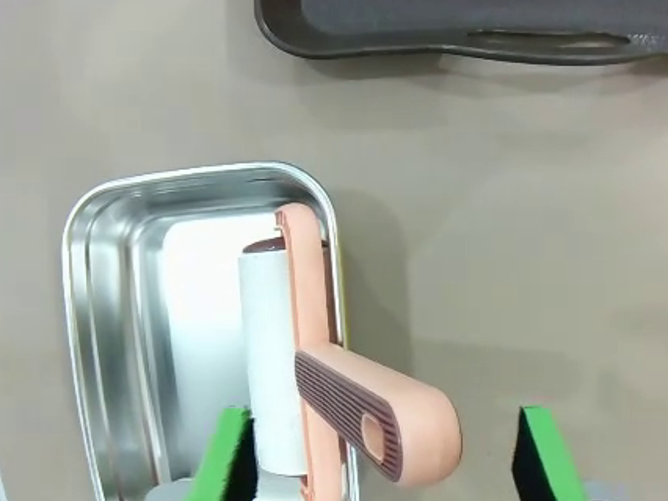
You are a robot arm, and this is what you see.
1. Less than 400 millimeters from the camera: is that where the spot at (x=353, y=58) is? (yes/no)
Yes.
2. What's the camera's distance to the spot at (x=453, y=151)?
I'd say 273 millimeters.
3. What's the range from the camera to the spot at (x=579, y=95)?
Somewhere near 265 millimeters.
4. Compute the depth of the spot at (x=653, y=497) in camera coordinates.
That's 257 millimeters.
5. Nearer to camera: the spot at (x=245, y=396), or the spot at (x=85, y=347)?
The spot at (x=85, y=347) is closer to the camera.
